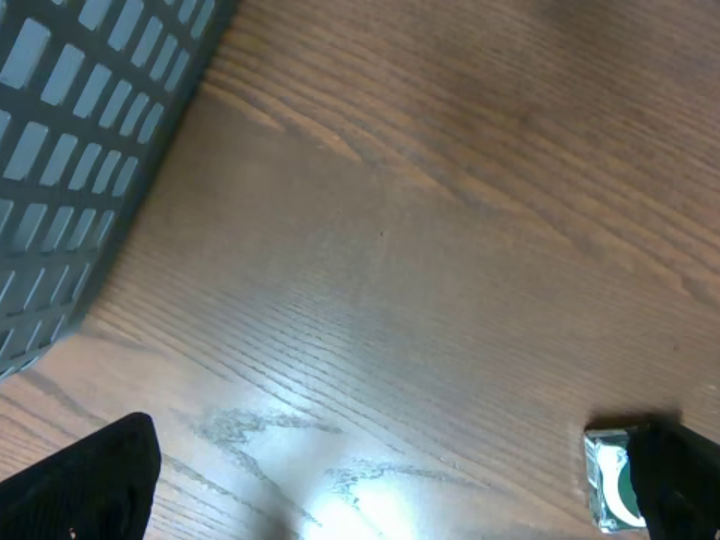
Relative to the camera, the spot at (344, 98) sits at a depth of 34.9 cm.
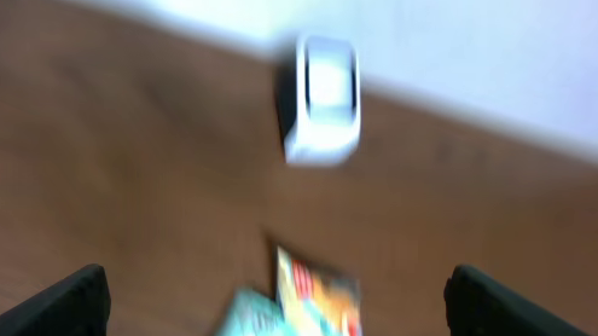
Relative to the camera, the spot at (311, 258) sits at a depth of 45.4 cm.
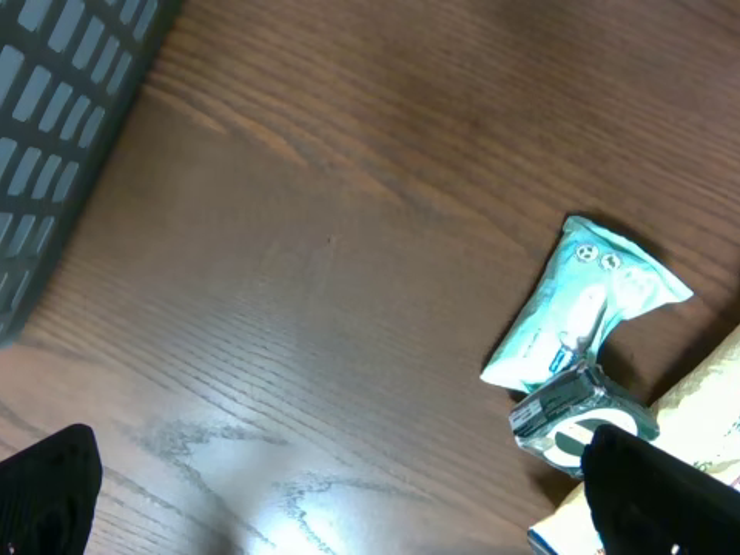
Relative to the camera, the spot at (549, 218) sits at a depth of 34.7 cm.
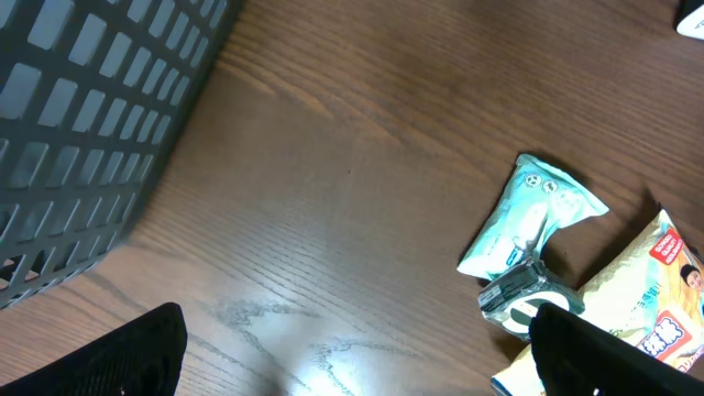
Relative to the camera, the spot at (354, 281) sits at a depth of 34.3 cm.
